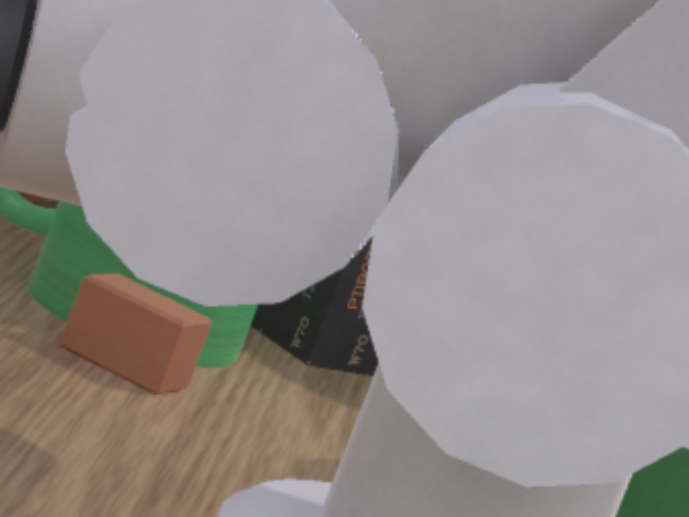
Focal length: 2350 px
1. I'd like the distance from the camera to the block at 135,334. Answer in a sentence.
Along the camera's viewing axis, the block at 135,334 is 79.2 centimeters out.
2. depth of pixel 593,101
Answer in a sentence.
In camera coordinates, pixel 593,101 has a depth of 53.8 centimeters.
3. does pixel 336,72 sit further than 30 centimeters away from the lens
Yes
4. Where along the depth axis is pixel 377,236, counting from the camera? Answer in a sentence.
From the viewpoint of this photo, pixel 377,236 is 53.9 centimeters away.
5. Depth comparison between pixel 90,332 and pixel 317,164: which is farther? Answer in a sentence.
Comparing pixel 90,332 with pixel 317,164, the object at greater depth is pixel 90,332.
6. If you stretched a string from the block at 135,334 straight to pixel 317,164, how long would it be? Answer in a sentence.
A straight line from the block at 135,334 to pixel 317,164 would be 19.0 centimeters long.
